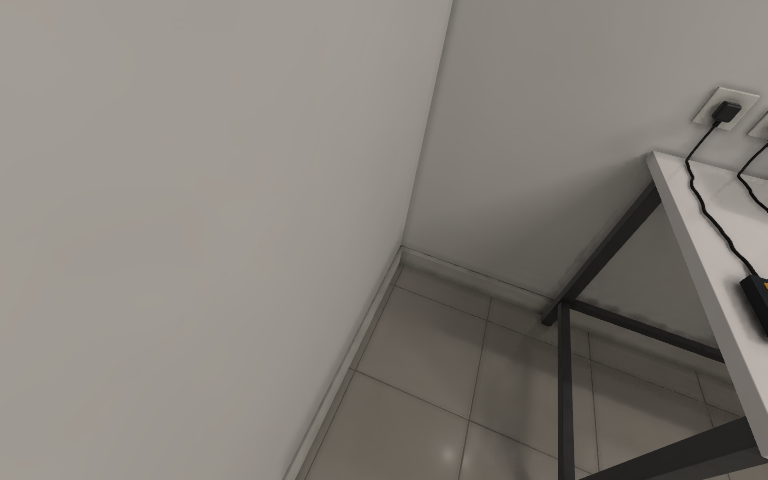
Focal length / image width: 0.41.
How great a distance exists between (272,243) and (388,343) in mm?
938

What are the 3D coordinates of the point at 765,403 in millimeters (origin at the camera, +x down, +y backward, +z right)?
(200, -408, 466)

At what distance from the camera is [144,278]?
235 mm

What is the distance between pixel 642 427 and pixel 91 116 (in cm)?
155.9

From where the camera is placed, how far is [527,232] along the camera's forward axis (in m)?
1.192

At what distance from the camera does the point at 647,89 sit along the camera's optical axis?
2.672ft

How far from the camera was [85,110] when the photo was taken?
0.167 m

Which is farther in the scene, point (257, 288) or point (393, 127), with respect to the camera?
point (393, 127)

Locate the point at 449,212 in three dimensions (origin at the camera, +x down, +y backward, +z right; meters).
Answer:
(-0.104, -1.260, 0.247)

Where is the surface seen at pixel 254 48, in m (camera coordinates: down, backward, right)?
(-0.149, -0.260, -0.101)

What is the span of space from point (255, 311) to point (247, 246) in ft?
0.339

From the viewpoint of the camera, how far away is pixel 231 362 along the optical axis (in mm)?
392

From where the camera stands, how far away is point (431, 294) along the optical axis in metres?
1.417

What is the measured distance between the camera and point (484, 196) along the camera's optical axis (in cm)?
116.3

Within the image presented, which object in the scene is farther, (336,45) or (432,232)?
(432,232)

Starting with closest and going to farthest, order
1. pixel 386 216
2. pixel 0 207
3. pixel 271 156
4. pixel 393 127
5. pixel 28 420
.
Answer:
1. pixel 0 207
2. pixel 28 420
3. pixel 271 156
4. pixel 393 127
5. pixel 386 216

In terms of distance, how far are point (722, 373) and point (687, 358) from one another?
0.130m

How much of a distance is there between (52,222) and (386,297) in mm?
1248

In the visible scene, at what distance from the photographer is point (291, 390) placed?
65.6cm

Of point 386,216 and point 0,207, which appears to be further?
point 386,216

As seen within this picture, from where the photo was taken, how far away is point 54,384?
7.82 inches

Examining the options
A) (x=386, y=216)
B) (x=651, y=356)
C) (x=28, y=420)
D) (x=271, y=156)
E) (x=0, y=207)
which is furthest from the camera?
(x=651, y=356)

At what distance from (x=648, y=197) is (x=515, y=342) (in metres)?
0.678
